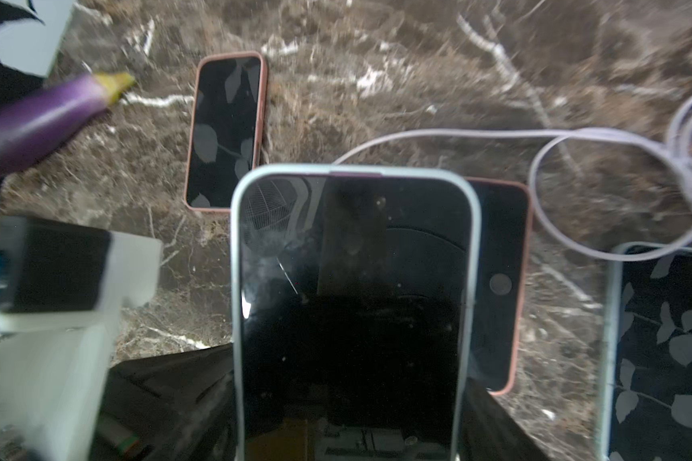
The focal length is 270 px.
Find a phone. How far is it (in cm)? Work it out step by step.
Pixel: (228, 105)
Edge pixels: (217, 210), (234, 53)
Span in the image = sqrt((234 - 217)^2 + (210 - 53)^2) = 158 px
True span ≈ 15.3 cm
Distance from the camera = focal length * true span / span in the image = 270 * 15.3 / 158 = 26.1 cm
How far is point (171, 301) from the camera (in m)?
0.265
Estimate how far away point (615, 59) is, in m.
0.216
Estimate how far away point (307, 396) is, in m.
0.084
